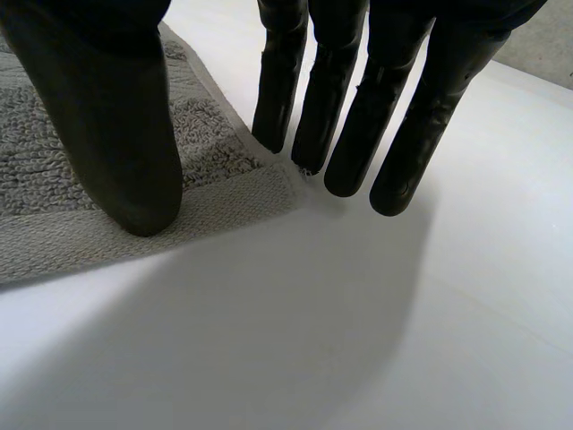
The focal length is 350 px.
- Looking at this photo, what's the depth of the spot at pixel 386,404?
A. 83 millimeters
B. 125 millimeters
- A
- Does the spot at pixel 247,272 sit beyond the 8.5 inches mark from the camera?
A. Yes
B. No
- B
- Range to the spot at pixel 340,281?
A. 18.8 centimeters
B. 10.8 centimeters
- B
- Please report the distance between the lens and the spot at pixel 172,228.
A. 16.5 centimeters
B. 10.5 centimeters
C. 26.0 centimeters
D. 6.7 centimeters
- B
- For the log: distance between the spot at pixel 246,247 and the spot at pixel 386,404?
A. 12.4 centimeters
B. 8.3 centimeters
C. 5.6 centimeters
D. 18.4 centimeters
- C
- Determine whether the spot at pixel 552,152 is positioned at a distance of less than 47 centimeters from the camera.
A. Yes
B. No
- A
